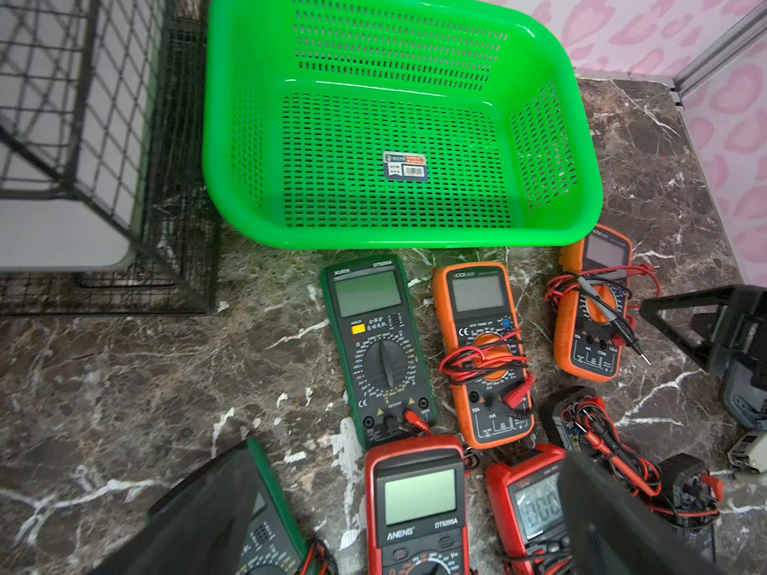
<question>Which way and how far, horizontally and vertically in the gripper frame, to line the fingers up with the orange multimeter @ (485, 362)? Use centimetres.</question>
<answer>The alignment correction needed for the orange multimeter @ (485, 362) in gripper coordinates is 7.6 cm to the right and 11.3 cm down.</answer>
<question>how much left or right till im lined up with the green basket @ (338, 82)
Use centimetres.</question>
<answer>8.2 cm to the left to line up with the green basket @ (338, 82).</answer>
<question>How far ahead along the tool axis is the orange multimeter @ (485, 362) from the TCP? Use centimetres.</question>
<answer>18.3 cm in the pointing direction.</answer>
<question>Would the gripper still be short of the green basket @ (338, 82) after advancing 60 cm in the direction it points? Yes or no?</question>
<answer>No</answer>
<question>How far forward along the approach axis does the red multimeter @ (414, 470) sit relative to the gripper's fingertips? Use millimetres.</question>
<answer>About 112 mm, forward only.</answer>
